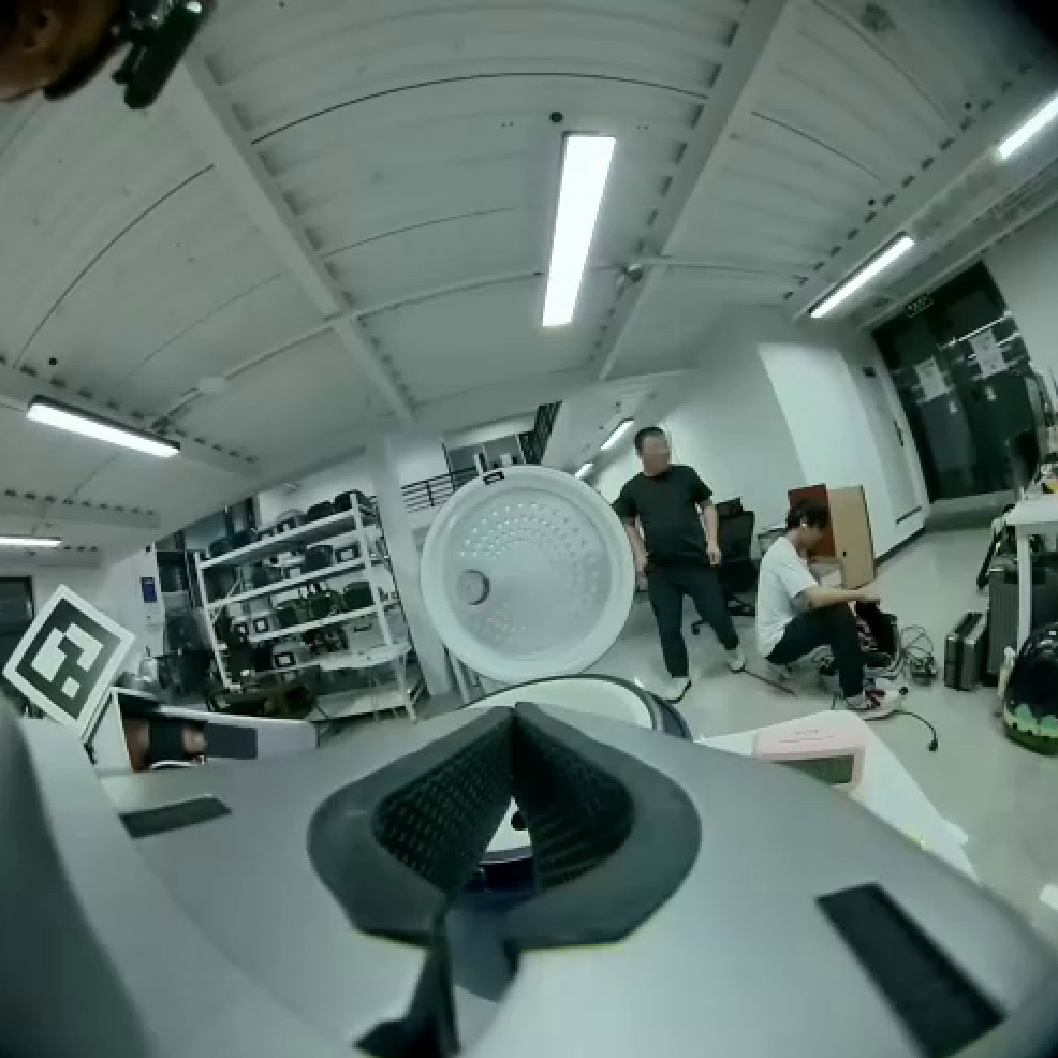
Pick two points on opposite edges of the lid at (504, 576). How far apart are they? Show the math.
Actual span ≈ 26.7 cm
Endpoints: (421, 593), (629, 552)
Span in the image = √((629 − 421)² + (593 − 552)²) = 212 px
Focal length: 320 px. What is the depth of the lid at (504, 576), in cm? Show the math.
Distance = focal length × actual span / span in the image = 320 × 26.7 / 212 = 40.3 cm
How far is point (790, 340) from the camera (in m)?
2.304
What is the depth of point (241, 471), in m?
2.846
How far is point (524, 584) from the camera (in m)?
0.393
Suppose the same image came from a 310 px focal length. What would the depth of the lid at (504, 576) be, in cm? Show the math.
Distance = focal length × actual span / span in the image = 310 × 26.7 / 212 = 39.0 cm
